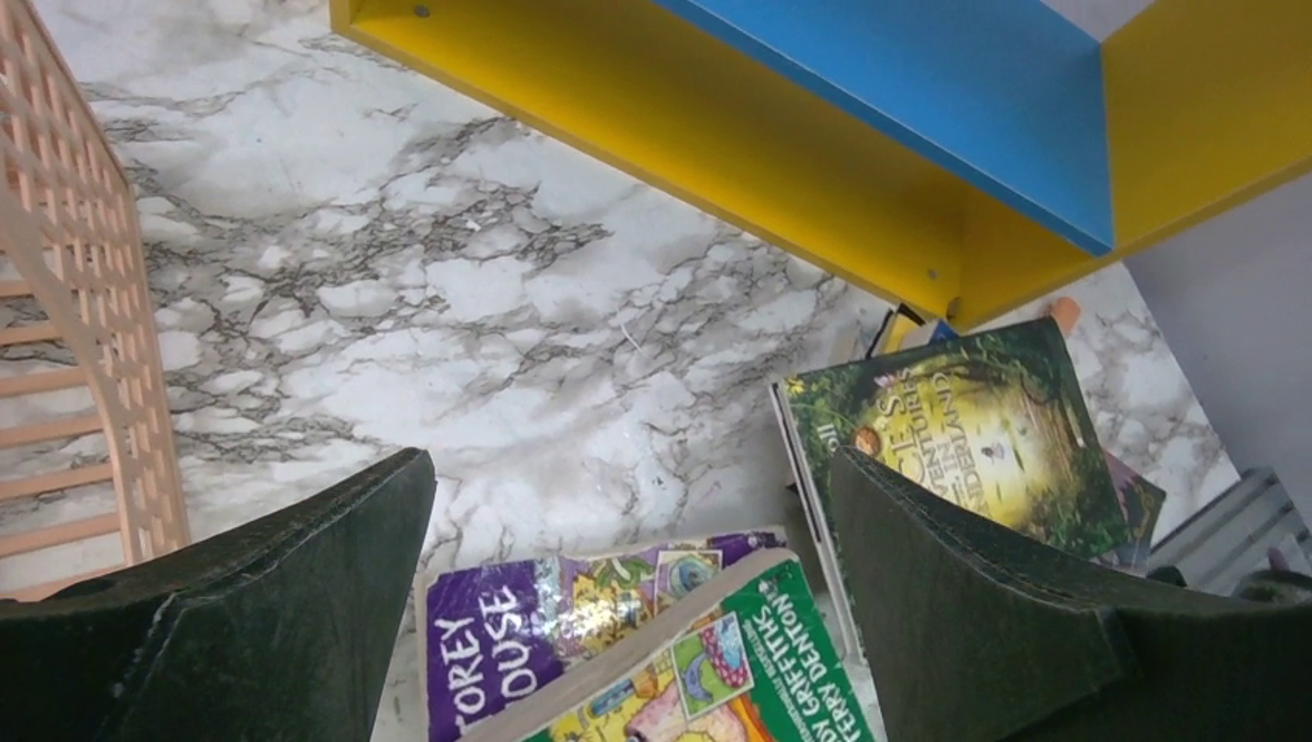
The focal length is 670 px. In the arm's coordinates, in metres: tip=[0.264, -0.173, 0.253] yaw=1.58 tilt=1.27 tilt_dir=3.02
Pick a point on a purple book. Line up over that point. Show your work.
Purple book: at (526, 617)
Where the gripper would land: (487, 558)
Error right in the picture ≈ 0.021 m
Error up in the picture ≈ -0.025 m
Picture right, in the arm's axes = (cos(yaw), sin(yaw)) = (cos(1.58), sin(1.58)) = (-0.009, 1.000)
Picture up, in the arm's axes = (-sin(yaw), cos(yaw)) = (-1.000, -0.009)
Move = error right * picture right + error up * picture up = 0.021 * (-0.009, 1.000) + (-0.025) * (-1.000, -0.009) = (0.025, 0.021) m
New position = tip + move = (0.264, -0.173) + (0.025, 0.021) = (0.289, -0.152) m
Length of the move = sqrt(0.025^2 + 0.021^2) = 0.033 m
Lined up before the move (within 0.02 m)? 0.033 >= 0.02, so no
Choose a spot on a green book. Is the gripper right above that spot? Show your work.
Green book: at (726, 673)
Where the gripper would land: (487, 558)
Error right in the picture ≈ 0.114 m
Error up in the picture ≈ -0.051 m
Picture right, in the arm's axes = (cos(yaw), sin(yaw)) = (cos(1.58), sin(1.58)) = (-0.009, 1.000)
Picture up, in the arm's axes = (-sin(yaw), cos(yaw)) = (-1.000, -0.009)
Move = error right * picture right + error up * picture up = 0.114 * (-0.009, 1.000) + (-0.051) * (-1.000, -0.009) = (0.050, 0.114) m
New position = tip + move = (0.264, -0.173) + (0.050, 0.114) = (0.314, -0.059) m
Length of the move = sqrt(0.050^2 + 0.114^2) = 0.124 m
Lined up (within 0.02 m)? 0.124 >= 0.02, so no
